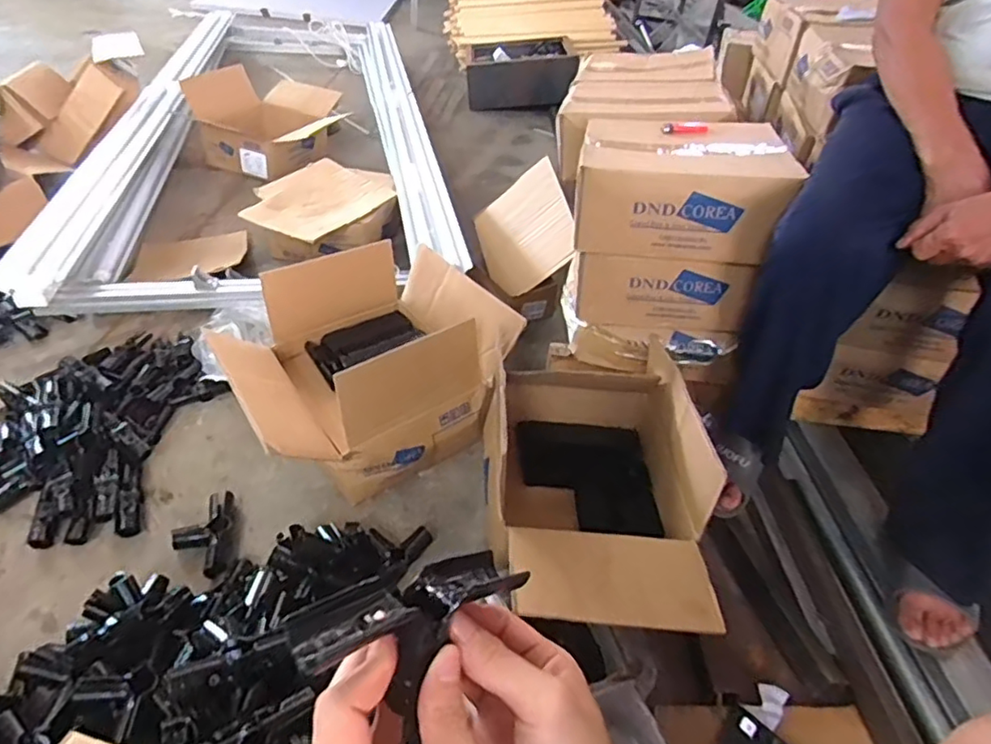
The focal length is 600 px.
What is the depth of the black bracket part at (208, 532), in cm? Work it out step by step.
Edges: (173, 549), (233, 494)
Actual size: about 12.5 cm
Size in the image = sqrt((233 - 173)^2 + (549 - 494)^2) = 81 px
Distance from the camera = focal length * actual size / size in the image = 600 * 12.5 / 81 = 92.6 cm
